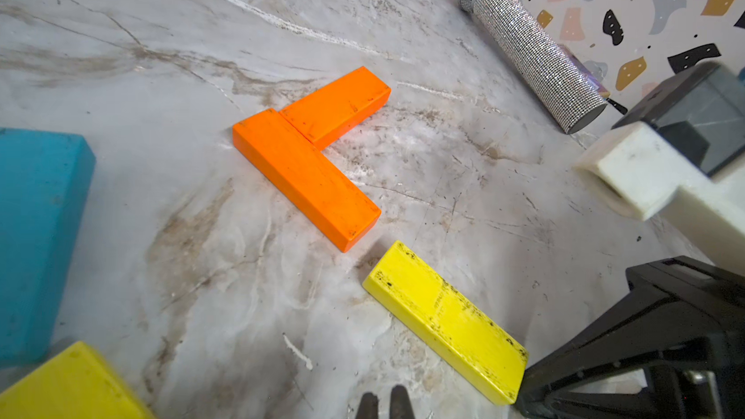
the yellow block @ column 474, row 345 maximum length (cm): 8.9
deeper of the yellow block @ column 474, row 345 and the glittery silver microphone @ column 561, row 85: glittery silver microphone
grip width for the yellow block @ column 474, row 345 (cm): 3.1
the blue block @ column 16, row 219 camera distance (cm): 11.2
